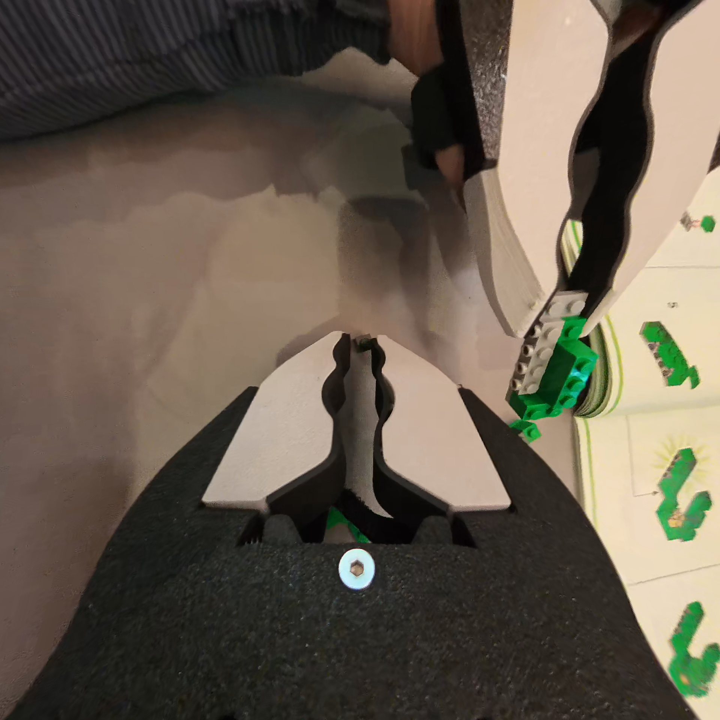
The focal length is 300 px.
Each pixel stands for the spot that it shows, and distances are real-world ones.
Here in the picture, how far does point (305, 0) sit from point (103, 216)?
4.84 inches

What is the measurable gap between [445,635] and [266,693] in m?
0.024

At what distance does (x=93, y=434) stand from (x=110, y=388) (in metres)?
0.022

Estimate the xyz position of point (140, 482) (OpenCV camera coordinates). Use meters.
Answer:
(-0.104, 0.058, 0.142)

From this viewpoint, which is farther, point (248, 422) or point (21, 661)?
point (21, 661)

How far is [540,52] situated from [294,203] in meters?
0.113

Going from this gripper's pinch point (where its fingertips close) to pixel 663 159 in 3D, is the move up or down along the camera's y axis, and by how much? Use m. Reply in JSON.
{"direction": "up", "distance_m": 0.047}

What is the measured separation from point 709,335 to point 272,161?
0.250 metres

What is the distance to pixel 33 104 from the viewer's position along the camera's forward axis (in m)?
0.115

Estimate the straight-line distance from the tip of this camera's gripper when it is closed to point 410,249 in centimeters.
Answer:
6.1

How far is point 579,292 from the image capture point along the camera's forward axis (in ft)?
0.337

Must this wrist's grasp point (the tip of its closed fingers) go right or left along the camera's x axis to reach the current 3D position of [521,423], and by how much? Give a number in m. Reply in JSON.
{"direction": "right", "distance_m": 0.089}

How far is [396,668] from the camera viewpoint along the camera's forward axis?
0.040 meters

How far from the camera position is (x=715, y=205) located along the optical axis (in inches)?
7.57

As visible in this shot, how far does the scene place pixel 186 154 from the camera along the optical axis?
149 millimetres

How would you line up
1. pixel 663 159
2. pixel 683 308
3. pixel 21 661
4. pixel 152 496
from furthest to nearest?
pixel 683 308 > pixel 21 661 > pixel 663 159 > pixel 152 496

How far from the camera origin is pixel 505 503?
2.49 inches

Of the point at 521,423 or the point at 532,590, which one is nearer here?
the point at 532,590

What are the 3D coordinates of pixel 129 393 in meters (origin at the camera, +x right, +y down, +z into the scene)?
(-0.109, 0.016, 0.143)

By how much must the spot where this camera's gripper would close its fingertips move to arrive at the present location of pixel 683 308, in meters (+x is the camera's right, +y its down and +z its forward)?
(0.178, -0.019, 0.023)

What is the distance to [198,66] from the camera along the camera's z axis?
4.63 inches

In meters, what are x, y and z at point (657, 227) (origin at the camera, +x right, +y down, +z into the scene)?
(0.091, -0.040, 0.092)

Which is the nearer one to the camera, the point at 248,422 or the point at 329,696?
the point at 329,696

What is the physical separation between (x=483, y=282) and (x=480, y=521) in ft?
0.249

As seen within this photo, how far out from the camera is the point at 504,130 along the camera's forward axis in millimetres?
79

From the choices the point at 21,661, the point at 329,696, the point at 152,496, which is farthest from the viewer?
the point at 21,661

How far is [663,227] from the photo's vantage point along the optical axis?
0.093m
